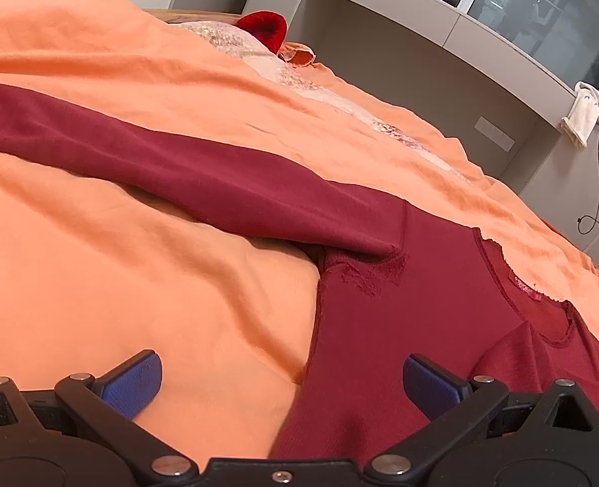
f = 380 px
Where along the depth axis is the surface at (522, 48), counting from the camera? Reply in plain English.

The surface at (522, 48) sits about 186.0 cm away.

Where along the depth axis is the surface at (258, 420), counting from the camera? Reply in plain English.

The surface at (258, 420) sits about 14.9 cm away.

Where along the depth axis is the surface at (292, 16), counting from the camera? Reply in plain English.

The surface at (292, 16) sits about 159.6 cm away.

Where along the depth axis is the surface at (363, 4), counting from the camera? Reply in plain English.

The surface at (363, 4) sits about 146.9 cm away.

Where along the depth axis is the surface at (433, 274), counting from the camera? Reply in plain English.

The surface at (433, 274) sits about 31.5 cm away.

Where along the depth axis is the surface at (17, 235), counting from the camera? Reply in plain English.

The surface at (17, 235) sits about 15.6 cm away.

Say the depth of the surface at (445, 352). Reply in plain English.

Roughly 24.2 cm from the viewpoint.

